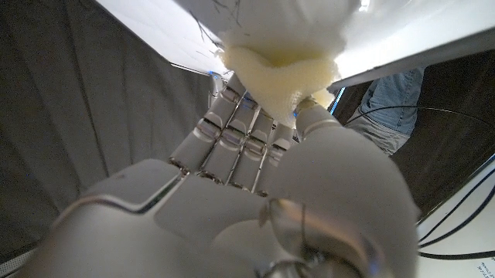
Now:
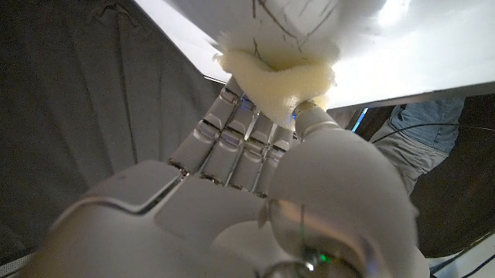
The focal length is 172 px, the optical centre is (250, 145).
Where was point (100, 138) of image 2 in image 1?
[57, 139]
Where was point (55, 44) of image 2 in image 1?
out of view
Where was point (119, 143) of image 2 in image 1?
[82, 143]
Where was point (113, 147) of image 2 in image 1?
[75, 149]
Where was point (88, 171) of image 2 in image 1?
[46, 177]
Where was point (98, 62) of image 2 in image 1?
[45, 52]
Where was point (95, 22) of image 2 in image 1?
[35, 3]
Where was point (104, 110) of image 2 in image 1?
[58, 108]
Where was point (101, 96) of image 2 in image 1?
[53, 91]
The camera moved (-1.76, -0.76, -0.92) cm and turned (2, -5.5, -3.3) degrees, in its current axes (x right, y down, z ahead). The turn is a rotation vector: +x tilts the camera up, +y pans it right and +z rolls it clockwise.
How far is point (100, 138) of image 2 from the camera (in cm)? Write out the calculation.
Match in image 1: (57, 139)
Lens distortion: small
Corrected for the turn = (57, 139) rotated by (-2, 5.5, 3.3) degrees = (91, 136)
Shift in x = 91 - 100 = -9 px, too small to triangulate
Depth: about 55.6 cm
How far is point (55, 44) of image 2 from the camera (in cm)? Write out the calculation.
Match in image 1: out of view, so can't triangulate
Depth: about 41.4 cm
